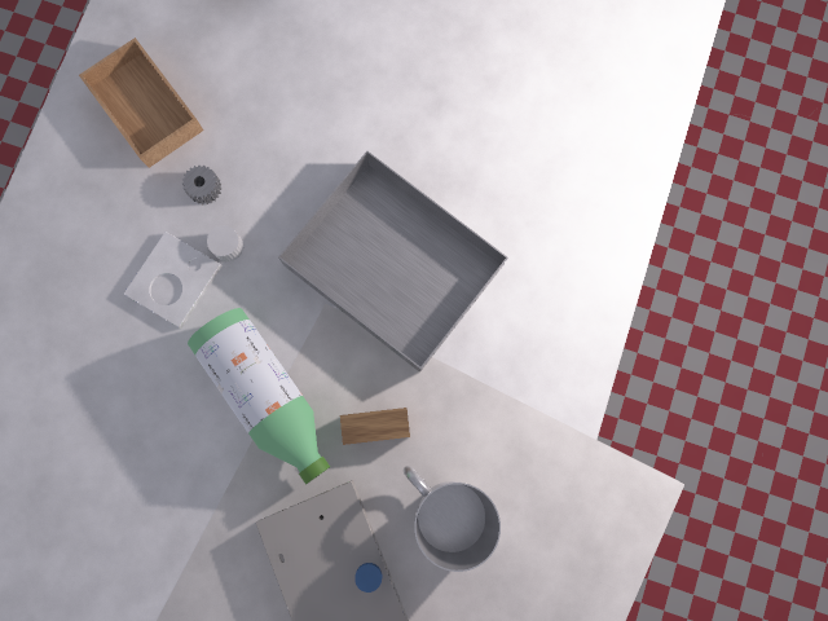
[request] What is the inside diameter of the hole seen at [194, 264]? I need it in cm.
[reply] 1.5 cm.
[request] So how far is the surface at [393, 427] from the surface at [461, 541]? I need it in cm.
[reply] 13.7 cm.
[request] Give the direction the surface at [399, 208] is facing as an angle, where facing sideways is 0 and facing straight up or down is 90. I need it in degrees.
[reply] 90 degrees.
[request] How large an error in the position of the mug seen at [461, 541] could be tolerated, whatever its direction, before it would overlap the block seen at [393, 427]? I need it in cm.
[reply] 3.0 cm.
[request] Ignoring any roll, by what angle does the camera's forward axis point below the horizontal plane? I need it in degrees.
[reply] 81 degrees.
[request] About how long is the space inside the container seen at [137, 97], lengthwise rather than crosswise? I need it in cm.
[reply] 11.3 cm.
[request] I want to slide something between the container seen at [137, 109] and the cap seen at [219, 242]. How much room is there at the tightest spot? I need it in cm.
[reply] 11.0 cm.
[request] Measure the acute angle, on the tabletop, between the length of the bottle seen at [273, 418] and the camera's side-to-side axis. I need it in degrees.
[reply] 54 degrees.
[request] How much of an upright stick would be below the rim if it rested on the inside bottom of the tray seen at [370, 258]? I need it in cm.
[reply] 3.9 cm.
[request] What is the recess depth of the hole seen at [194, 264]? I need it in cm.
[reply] 0.3 cm.
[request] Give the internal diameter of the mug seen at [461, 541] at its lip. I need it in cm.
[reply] 7.7 cm.
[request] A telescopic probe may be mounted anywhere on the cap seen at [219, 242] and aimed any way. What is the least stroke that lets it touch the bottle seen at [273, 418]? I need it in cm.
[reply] 6.2 cm.
